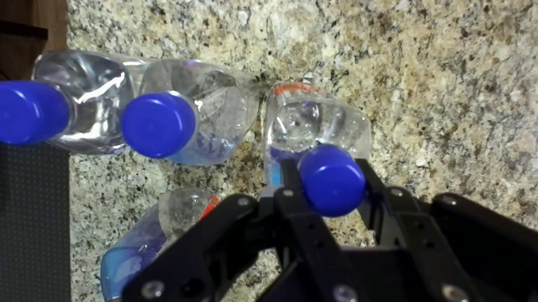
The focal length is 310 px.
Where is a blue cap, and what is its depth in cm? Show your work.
Location: (34, 107)
Opposite edges: (34, 82), (34, 143)
Size in pixels = 143 − 82 = 61 px
Actual size ≈ 2.9 cm
Distance from the camera = focal length × actual size / size in pixels = 310 × 2.9 / 61 = 14.7 cm
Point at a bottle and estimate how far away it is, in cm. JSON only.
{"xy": [187, 120], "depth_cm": 14.4}
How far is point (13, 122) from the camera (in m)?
0.14
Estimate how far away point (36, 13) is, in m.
1.12
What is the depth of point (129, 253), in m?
0.21
